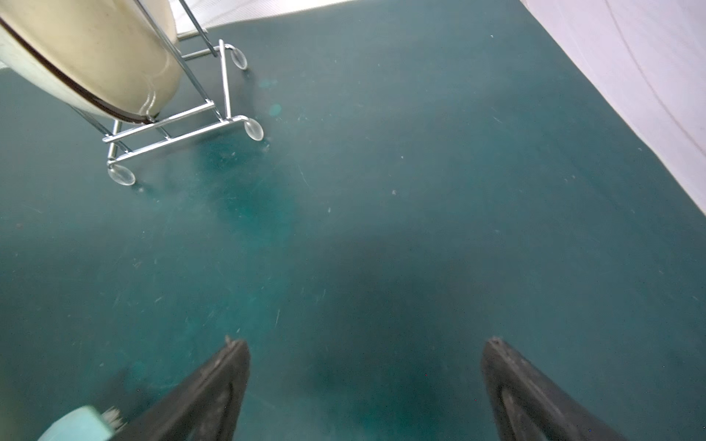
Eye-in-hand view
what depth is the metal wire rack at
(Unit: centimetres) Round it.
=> 22 cm, roughly.
